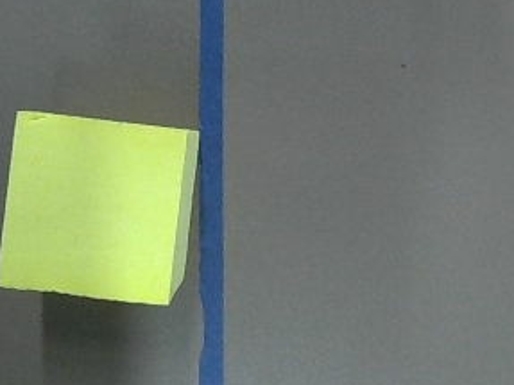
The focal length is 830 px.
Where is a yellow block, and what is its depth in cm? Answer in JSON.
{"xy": [99, 197], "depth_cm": 28.8}
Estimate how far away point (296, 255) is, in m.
0.350
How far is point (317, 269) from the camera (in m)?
0.350
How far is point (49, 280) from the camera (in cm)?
28.7
